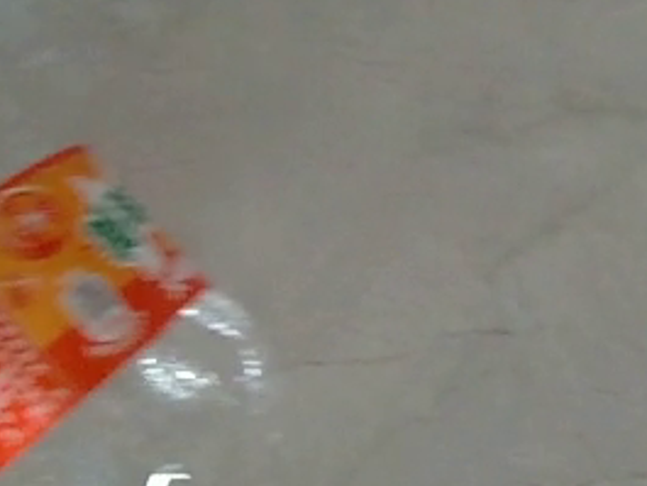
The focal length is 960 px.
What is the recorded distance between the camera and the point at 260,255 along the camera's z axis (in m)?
0.262

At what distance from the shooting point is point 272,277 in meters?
0.262

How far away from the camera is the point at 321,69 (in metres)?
0.278

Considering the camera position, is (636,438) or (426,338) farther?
(636,438)

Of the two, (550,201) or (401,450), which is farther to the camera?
(550,201)

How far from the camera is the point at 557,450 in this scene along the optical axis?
0.290 metres

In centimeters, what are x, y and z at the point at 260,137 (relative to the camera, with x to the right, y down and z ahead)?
(-1.7, -2.9, 26.7)

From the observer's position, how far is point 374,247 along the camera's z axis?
27.6 centimetres

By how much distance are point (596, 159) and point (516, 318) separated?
65 millimetres

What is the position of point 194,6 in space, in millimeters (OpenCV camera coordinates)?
(-35, -65, 266)

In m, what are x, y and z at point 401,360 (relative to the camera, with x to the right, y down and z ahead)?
(0.023, 0.033, 0.273)

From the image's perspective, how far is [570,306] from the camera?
30.0 centimetres

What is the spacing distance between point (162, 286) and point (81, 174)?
28mm

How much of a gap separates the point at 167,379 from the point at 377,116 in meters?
0.097

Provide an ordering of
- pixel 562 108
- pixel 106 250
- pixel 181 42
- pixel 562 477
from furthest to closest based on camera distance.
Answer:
pixel 562 108 → pixel 562 477 → pixel 181 42 → pixel 106 250

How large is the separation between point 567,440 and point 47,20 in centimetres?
19.1

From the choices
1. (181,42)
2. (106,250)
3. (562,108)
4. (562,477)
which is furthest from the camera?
(562,108)

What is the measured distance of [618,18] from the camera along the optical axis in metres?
0.329

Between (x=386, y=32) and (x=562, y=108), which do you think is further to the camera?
(x=562, y=108)

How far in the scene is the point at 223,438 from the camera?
250 millimetres

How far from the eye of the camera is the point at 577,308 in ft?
0.986

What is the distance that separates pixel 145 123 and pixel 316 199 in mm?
51

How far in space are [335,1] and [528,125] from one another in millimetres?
74
